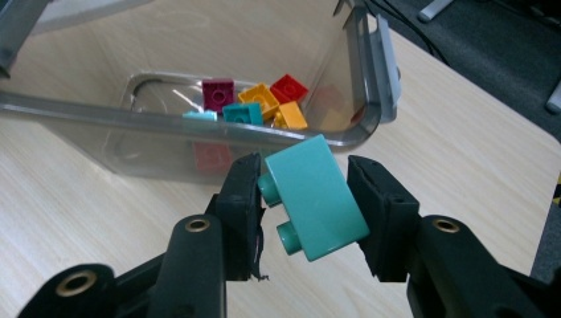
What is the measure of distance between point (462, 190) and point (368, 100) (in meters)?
0.22

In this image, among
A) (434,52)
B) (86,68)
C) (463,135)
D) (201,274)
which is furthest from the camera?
(434,52)

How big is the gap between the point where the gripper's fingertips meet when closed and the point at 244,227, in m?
0.04

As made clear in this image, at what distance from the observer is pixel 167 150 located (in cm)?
19.7

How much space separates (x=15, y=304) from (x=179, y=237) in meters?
0.25

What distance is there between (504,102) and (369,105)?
1.57 meters

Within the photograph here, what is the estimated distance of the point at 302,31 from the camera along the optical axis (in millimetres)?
272

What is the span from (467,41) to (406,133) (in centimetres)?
156.2

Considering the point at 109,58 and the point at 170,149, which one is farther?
the point at 109,58

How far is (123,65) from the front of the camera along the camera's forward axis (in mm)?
312

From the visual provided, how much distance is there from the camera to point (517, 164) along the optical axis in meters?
0.35

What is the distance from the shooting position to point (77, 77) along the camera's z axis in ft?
0.83

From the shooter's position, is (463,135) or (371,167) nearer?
(371,167)

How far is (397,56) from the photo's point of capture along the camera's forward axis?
0.40 meters

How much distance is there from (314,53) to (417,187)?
181mm

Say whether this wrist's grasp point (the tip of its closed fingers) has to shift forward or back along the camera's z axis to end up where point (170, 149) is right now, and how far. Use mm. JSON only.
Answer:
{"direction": "forward", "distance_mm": 83}

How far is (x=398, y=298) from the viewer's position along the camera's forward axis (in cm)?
25.8

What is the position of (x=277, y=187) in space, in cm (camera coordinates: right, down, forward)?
(-0.1, 0.8, 8.5)

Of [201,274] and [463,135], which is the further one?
[463,135]

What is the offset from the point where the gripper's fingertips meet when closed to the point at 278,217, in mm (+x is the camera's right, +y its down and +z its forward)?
(-10, 50, 161)

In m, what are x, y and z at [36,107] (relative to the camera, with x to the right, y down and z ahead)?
(-0.123, -0.026, 0.144)

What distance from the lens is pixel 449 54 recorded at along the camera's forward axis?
4.723 feet

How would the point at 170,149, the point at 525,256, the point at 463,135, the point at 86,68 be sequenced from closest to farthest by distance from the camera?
the point at 170,149, the point at 86,68, the point at 525,256, the point at 463,135

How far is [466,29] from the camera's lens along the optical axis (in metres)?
1.56

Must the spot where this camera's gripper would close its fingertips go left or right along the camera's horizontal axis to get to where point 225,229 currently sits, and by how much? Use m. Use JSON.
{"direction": "left", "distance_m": 0.023}

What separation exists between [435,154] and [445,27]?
155.9cm

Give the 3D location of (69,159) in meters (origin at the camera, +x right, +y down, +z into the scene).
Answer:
(-0.196, 0.001, 0.266)
